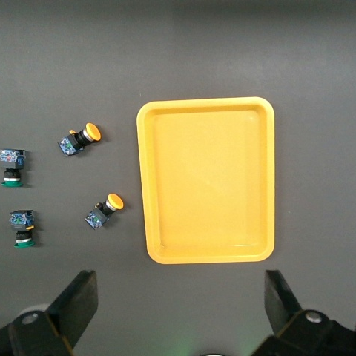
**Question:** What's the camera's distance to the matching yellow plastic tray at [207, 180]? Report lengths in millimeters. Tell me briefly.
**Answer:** Somewhere near 598 mm.

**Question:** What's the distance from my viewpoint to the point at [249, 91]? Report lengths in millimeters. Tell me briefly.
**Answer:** Approximately 562 mm.

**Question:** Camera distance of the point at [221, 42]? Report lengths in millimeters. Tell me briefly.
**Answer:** 552 mm or so.

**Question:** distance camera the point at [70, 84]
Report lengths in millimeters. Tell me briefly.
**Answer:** That's 596 mm.

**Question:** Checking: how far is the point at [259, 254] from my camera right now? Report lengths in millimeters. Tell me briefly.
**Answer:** Roughly 590 mm.

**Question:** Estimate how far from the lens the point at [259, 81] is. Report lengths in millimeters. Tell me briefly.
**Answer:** Maybe 556 mm.

